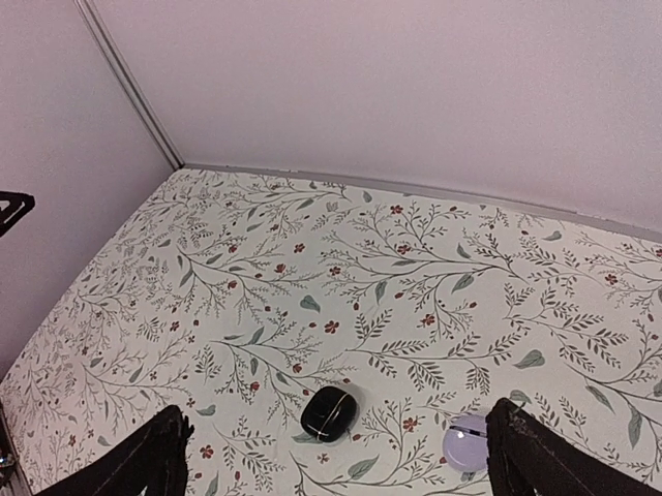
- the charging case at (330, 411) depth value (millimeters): 297
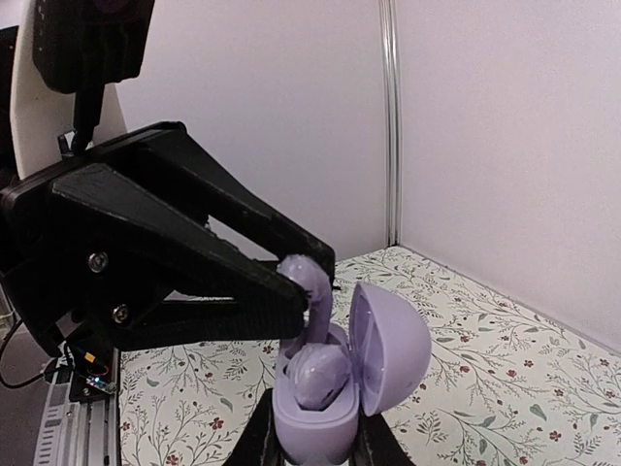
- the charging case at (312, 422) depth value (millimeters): 61
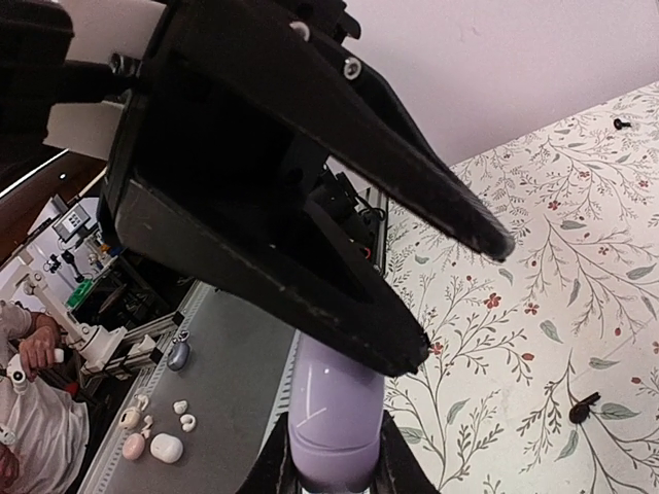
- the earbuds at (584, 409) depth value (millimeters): 191
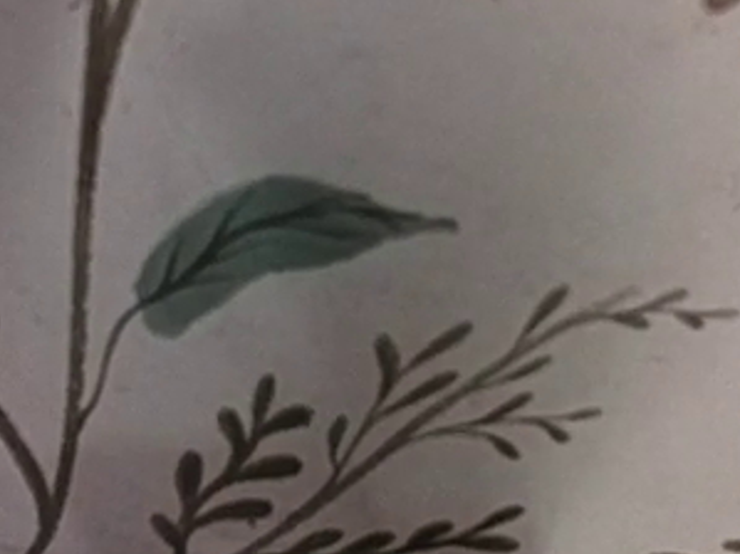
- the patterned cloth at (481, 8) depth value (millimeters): 55
